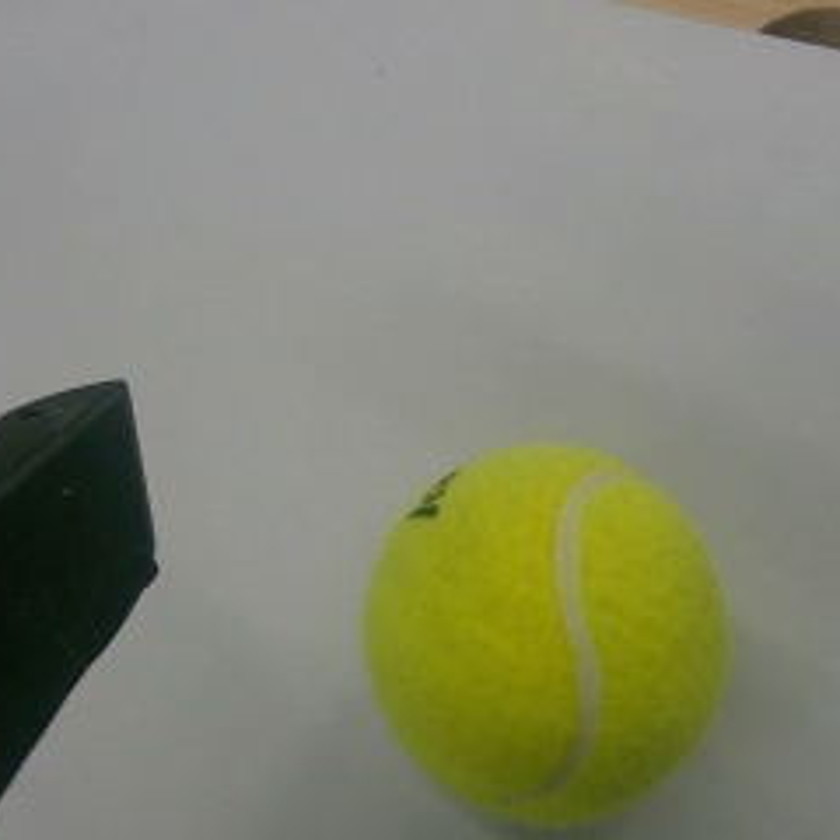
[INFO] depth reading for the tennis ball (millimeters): 111
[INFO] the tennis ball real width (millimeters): 59
